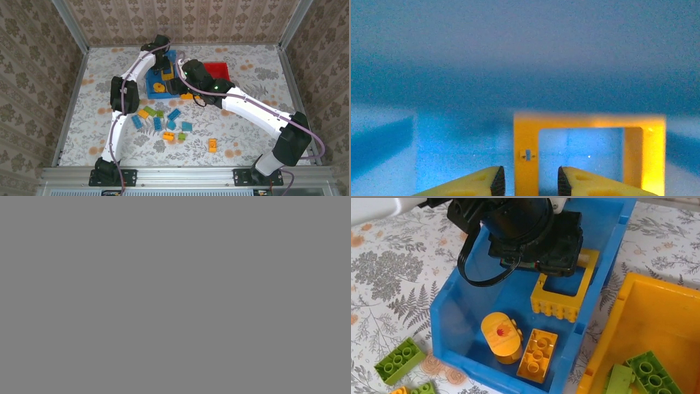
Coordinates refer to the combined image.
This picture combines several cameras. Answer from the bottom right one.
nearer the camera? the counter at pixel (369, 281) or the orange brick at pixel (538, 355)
The orange brick, I think.
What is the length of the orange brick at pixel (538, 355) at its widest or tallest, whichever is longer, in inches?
Around 2.5 inches long.
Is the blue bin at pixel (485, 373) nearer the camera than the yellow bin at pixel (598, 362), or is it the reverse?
The yellow bin is closer.
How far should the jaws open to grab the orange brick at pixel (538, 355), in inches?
Around 1.3 inches, I'd say.
